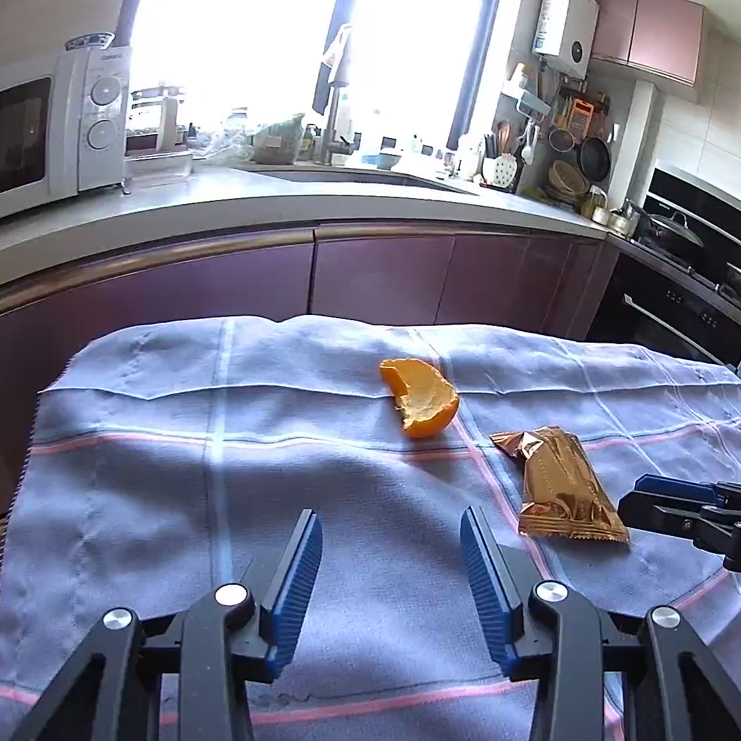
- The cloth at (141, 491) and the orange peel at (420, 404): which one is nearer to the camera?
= cloth
